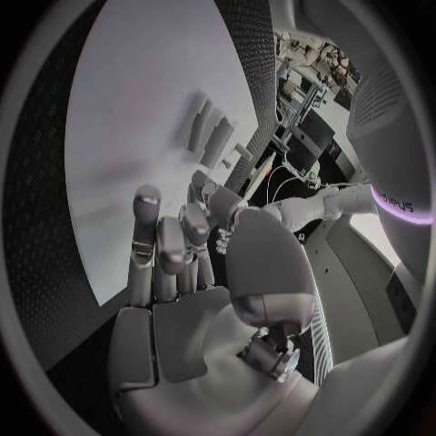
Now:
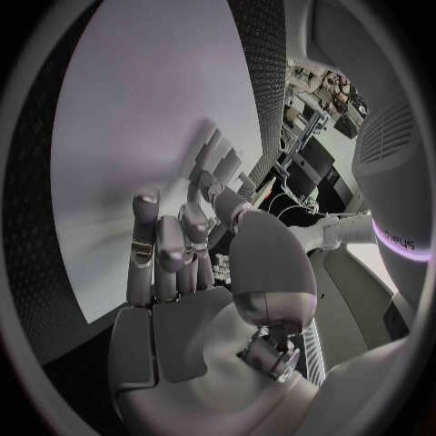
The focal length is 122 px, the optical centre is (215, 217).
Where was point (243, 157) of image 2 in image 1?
[238, 128]
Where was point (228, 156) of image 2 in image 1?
[221, 124]
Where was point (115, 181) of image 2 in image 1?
[119, 155]
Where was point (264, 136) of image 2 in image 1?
[258, 109]
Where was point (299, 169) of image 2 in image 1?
[299, 143]
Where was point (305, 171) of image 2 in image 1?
[305, 144]
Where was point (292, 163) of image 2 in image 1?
[292, 137]
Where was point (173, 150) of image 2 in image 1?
[169, 123]
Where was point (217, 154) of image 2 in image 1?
[210, 123]
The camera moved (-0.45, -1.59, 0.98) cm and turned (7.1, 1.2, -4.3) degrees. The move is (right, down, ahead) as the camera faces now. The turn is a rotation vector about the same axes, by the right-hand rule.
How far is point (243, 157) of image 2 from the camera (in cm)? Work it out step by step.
Match in image 1: (238, 128)
Lens distortion: too large to triangulate
Estimated depth ~ 23.4 cm
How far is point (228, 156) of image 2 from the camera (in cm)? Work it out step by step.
Match in image 1: (221, 124)
Lens distortion: too large to triangulate
Estimated depth ~ 13.9 cm
